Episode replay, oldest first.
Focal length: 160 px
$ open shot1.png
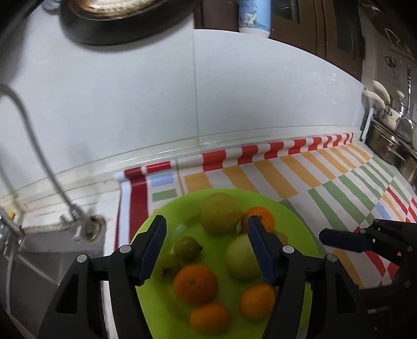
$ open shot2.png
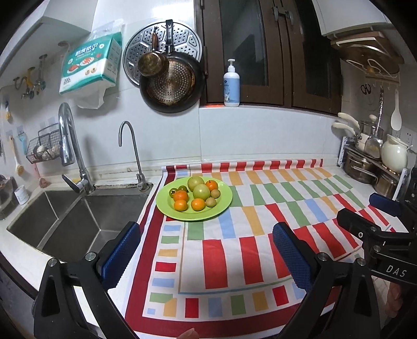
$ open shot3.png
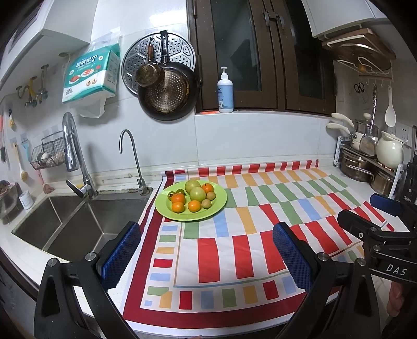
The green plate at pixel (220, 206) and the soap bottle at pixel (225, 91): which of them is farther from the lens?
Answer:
soap bottle
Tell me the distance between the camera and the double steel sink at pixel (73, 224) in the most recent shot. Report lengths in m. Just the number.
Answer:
0.459
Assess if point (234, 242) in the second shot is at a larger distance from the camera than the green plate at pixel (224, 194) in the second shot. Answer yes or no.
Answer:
No
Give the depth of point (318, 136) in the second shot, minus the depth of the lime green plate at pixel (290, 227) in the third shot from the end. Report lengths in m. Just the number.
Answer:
0.422
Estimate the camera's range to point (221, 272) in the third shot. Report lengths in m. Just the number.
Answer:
0.270
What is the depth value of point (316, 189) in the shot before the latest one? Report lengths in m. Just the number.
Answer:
0.481
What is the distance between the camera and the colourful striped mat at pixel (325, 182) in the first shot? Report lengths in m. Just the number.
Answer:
0.263
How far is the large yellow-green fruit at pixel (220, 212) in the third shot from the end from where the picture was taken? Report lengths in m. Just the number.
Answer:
0.175
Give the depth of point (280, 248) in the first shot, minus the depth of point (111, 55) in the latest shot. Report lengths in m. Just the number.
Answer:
-0.303
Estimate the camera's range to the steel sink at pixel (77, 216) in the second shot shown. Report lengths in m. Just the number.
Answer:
0.485
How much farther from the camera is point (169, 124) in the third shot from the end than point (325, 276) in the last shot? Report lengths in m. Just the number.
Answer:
0.200
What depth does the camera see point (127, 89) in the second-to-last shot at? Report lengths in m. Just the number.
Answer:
0.485
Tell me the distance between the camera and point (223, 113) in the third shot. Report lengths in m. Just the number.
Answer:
0.581
